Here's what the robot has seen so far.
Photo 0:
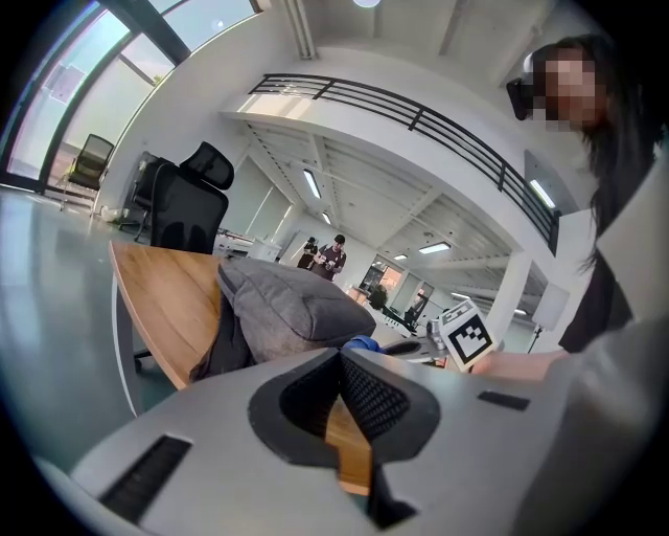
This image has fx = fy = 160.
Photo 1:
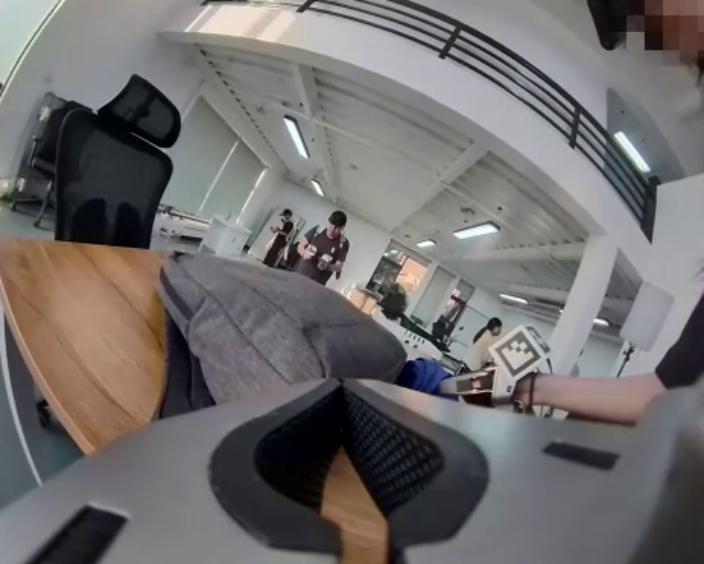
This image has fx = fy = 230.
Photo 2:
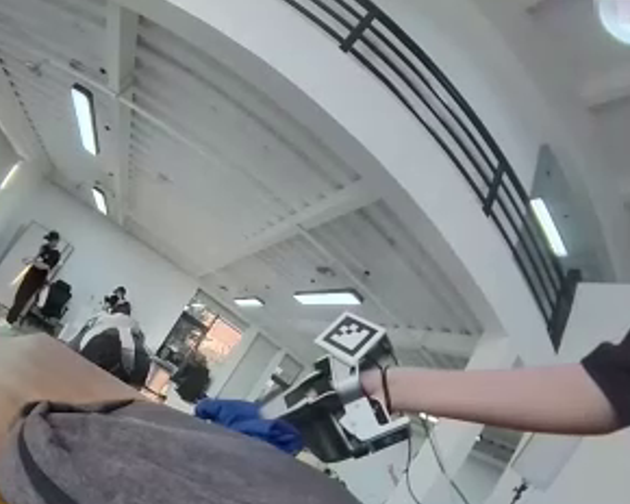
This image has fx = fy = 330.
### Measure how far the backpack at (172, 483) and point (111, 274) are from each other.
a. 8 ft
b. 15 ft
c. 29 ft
b

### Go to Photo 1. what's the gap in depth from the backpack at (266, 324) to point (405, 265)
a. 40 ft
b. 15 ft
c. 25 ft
b

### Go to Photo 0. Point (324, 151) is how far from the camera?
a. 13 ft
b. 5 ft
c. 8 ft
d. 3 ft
c

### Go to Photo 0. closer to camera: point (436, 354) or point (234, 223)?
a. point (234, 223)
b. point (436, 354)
b

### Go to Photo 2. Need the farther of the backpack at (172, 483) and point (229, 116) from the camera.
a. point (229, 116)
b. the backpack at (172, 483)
a

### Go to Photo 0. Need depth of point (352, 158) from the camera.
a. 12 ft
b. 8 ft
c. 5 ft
b

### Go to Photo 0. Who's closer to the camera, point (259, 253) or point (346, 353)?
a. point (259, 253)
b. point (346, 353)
b

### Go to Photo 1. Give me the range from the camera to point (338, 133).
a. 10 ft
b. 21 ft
a

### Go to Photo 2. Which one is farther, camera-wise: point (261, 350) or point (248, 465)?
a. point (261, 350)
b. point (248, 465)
a

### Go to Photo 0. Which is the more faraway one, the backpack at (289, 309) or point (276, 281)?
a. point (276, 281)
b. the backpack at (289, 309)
a

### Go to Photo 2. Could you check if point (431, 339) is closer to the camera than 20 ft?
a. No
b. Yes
b

